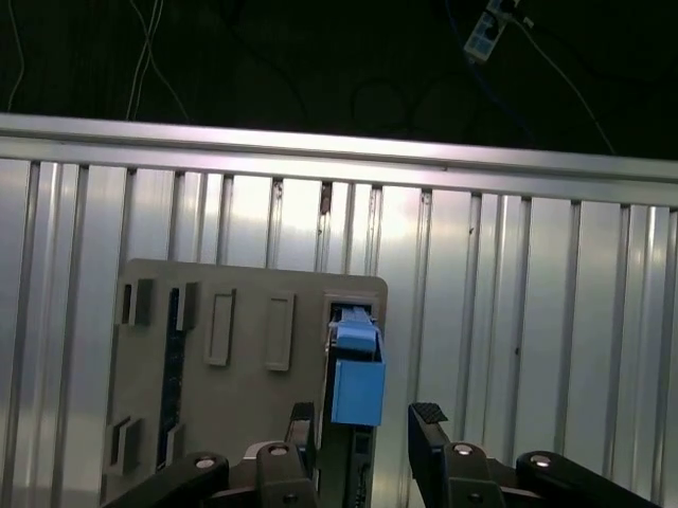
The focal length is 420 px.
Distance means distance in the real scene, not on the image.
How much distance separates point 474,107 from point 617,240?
94.9cm

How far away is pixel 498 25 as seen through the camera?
1.170 m

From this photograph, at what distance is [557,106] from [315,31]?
718 millimetres

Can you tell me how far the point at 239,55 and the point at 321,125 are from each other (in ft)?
1.022

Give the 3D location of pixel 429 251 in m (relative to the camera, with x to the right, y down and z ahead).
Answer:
(0.074, -0.006, 0.336)

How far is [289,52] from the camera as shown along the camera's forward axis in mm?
1192

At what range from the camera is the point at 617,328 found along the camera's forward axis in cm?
33.4

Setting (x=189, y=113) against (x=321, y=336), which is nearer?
(x=321, y=336)

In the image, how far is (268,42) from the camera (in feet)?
3.919

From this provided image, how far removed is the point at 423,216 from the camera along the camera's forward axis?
0.341 meters

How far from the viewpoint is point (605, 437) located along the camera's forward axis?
1.091 ft

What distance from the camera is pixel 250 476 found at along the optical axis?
111 millimetres

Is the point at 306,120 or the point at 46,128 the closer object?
the point at 46,128

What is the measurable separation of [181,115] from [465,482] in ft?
4.231

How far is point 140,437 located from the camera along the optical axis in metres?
0.325

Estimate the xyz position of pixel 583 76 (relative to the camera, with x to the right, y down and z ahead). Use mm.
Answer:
(696, -514, 1172)

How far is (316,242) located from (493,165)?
155 millimetres

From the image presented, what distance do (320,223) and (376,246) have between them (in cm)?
4.9

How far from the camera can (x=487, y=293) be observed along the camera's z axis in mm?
336

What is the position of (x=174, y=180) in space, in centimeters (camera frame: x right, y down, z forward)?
(-13.2, -6.4, 34.0)

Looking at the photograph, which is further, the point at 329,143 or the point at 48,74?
the point at 48,74
